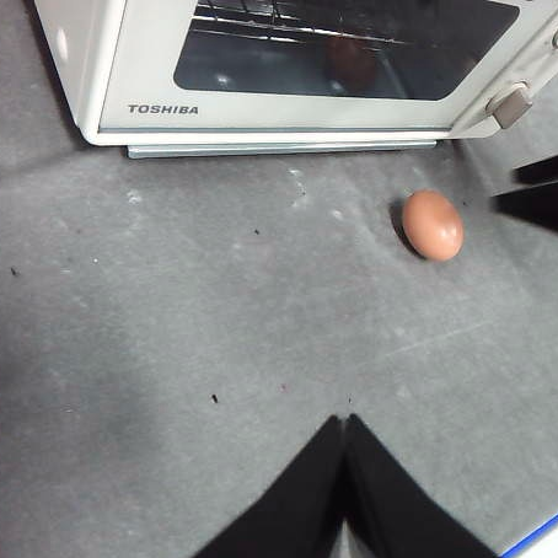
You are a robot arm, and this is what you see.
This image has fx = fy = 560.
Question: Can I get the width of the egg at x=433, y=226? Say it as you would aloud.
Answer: Forty-seven millimetres.

